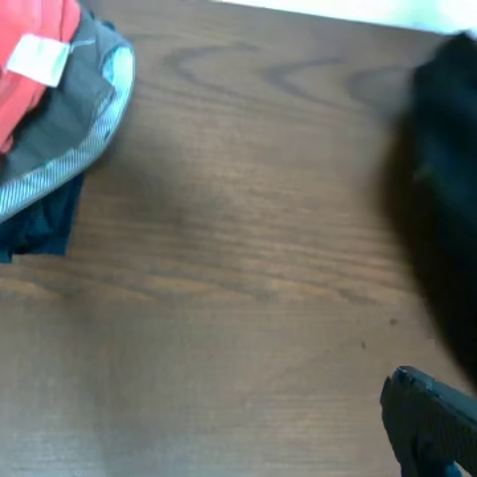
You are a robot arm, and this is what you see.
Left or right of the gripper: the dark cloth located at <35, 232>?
left

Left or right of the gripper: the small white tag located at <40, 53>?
left

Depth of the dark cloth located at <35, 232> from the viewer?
31 cm

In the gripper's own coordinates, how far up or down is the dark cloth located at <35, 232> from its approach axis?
down: 6 cm

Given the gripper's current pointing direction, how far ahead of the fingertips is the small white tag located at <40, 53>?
24 cm

